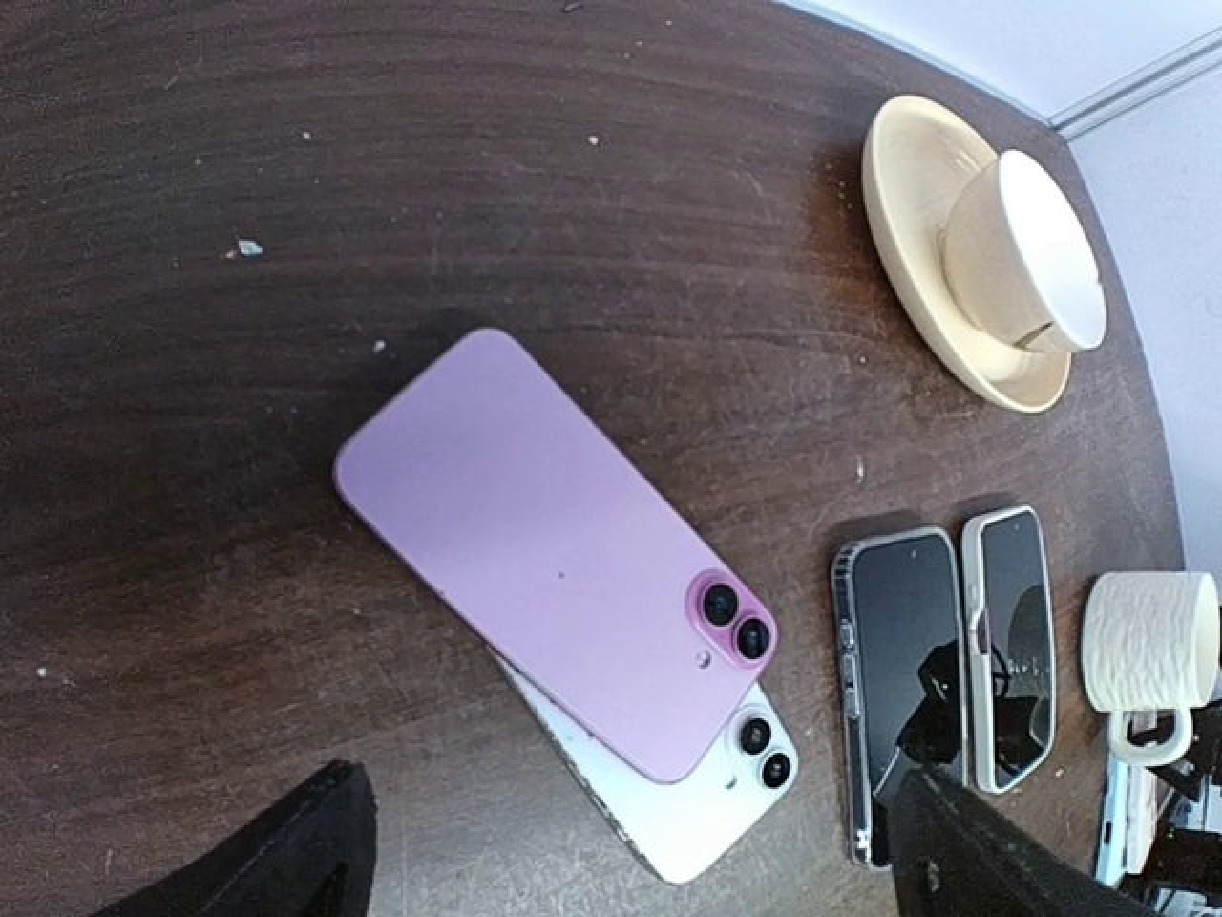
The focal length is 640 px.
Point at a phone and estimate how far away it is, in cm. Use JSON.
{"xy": [485, 478], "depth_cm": 17.9}
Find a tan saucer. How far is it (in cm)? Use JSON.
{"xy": [923, 151], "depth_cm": 32.4}
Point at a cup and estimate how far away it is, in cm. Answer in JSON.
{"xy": [1152, 639], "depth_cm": 30.4}
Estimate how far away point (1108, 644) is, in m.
0.331
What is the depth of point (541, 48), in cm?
23.1
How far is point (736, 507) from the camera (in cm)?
23.5
